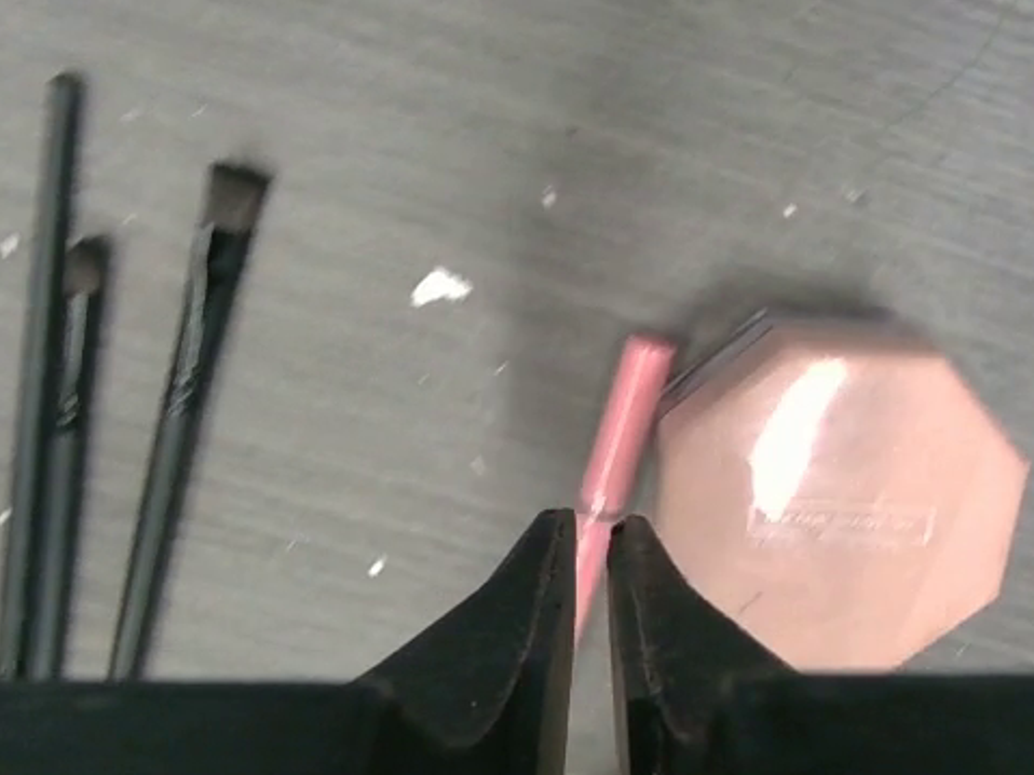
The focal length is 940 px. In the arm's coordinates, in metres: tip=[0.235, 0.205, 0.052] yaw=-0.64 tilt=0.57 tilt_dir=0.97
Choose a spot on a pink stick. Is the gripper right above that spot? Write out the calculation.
Pink stick: pixel (640, 378)
Spot straight below the gripper: (595, 449)
Offset right in the image ≈ 0.009 m
Offset up in the image ≈ 0.015 m
Image right, in the arm's axes = (cos(yaw), sin(yaw)) = (cos(-0.64), sin(-0.64)) = (0.802, -0.597)
Image up, in the arm's axes = (-sin(yaw), cos(yaw)) = (0.597, 0.802)
Move = offset right × image right + offset up × image up = 0.009 × (0.802, -0.597) + 0.015 × (0.597, 0.802) = (0.016, 0.007) m
Goal = tip + move = (0.235, 0.205) + (0.016, 0.007) = (0.251, 0.212) m
Length of the move = √(0.016² + 0.007²) = 0.017 m
Lined up (within 0.02 m)? 0.017 < 0.02, so yes
